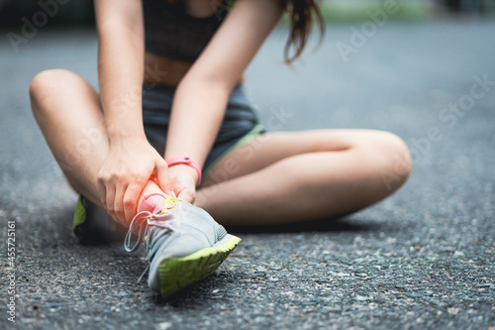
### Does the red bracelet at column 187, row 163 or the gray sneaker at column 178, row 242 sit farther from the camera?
The red bracelet is the more distant one.

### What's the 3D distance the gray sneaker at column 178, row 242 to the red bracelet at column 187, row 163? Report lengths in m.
Looks like 0.22 m.

